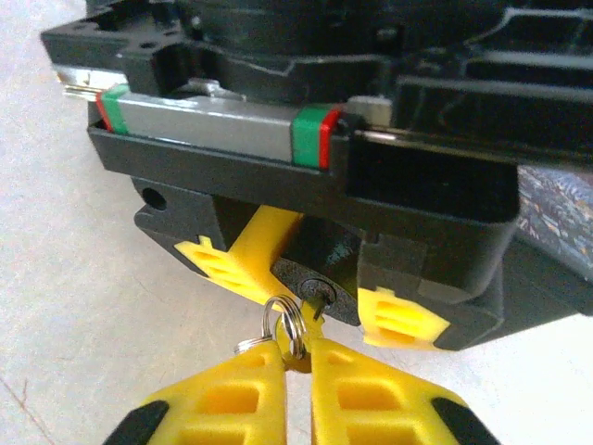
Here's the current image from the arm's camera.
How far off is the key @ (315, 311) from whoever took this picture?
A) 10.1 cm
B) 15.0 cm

A

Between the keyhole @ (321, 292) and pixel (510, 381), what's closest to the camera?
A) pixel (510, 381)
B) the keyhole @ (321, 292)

B

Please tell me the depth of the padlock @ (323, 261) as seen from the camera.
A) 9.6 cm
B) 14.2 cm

A

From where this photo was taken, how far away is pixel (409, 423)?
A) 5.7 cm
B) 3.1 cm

A

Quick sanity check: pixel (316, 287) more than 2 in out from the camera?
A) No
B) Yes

B

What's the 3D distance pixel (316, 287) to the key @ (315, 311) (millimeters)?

8 mm

